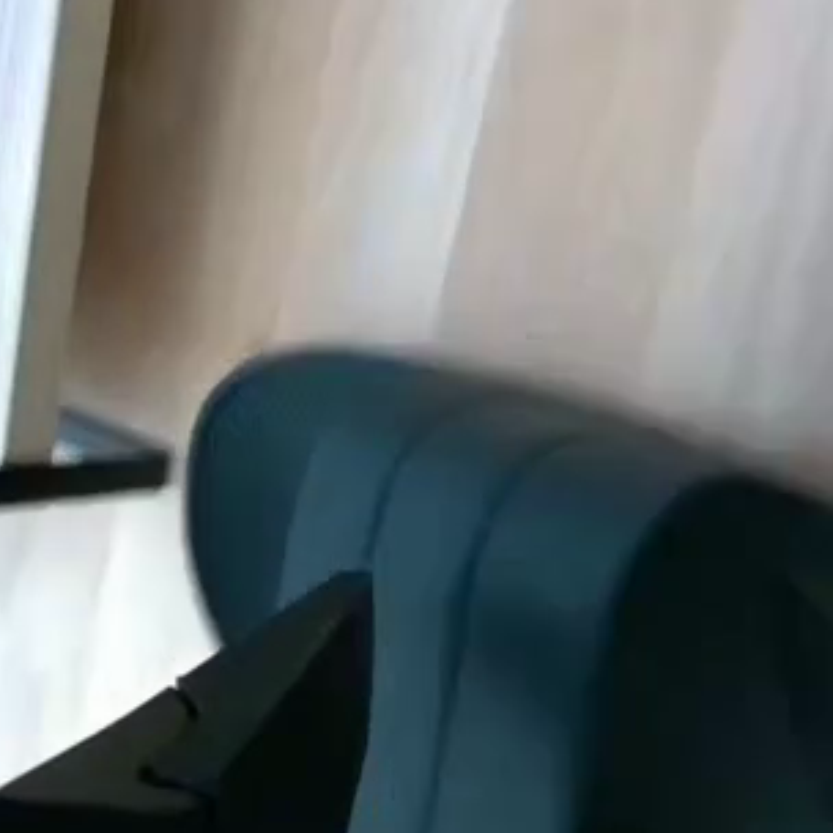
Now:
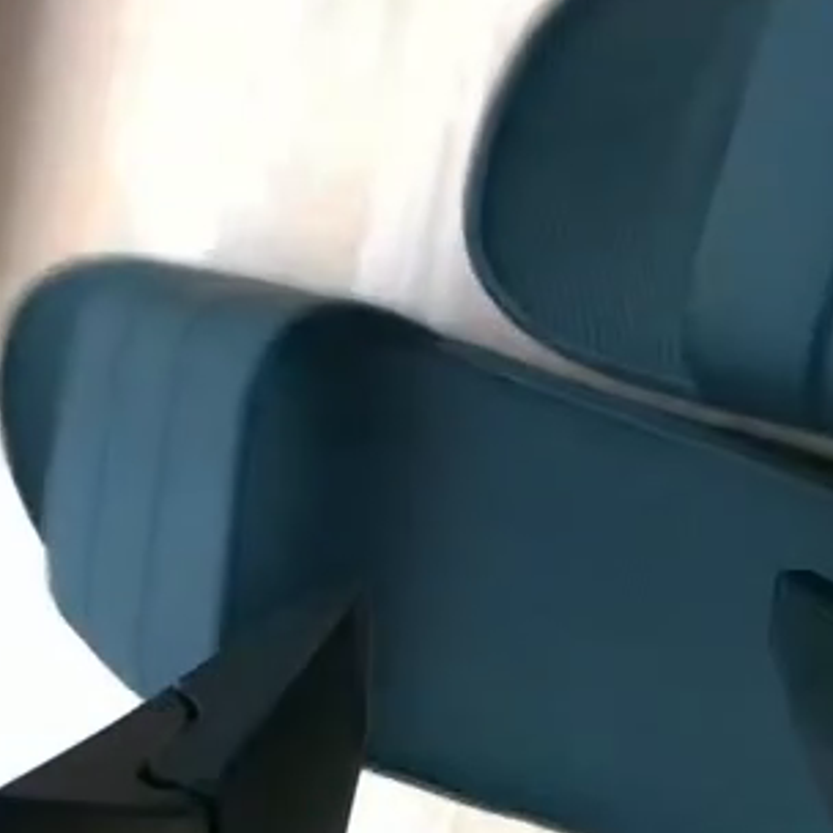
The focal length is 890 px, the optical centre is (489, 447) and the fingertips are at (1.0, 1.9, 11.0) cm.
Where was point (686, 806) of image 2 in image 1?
out of view
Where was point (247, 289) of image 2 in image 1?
[564, 420]
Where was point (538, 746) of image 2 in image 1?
out of view
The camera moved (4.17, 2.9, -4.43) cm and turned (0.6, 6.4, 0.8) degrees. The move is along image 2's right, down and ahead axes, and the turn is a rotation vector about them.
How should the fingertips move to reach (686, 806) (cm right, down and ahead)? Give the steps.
In image 1: out of view, so can't triangulate
Estimated depth ≈ 14.9 cm
Right of the camera = (x - centre x) · depth / focal length = (686 - 489) · 14.9 / 890 = 3.3 cm
Down from the camera = (y - centre y) · depth / focal length = (806 - 447) · 14.9 / 890 = 6.0 cm
Offset = (right, down, depth) - fingertips = (3.3, 6.0, 14.9) - (1.0, 1.9, 11.0) = (2.3, 4.1, 3.9) cm
Is that point where the fingertips would close? no
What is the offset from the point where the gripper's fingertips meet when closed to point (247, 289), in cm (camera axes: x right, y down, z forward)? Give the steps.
In image 1: (564, 420)
Lens distortion: small
Corrected for the turn = (564, 420) rotated by (-0.6, -6.4, -0.8) degrees = (464, 429)
Parallax in x = 464 - 247 = 217 px
Pixels from centre = 464 - 489 = -25 px
Depth = (focal length · move right - pixels from centre · move ahead) / parallax = (890 · 4.17 - (-25) · (-4.43)) / 217 = (3711.3 - 110.75) / 217 = 3600.55 / 217 = 16.6 cm
Right of the camera = (x - centre x) · depth / focal length = (247 - 489) · 16.6 / 890 = -4.5 cm
Down from the camera = (y - centre y) · depth / focal length = (289 - 447) · 16.6 / 890 = -2.9 cm
Offset = (right, down, depth) - fingertips = (-4.5, -2.9, 16.6) - (1.0, 1.9, 11.0) = (-5.5, -4.8, 5.6) cm
Is that point where the fingertips would close? no
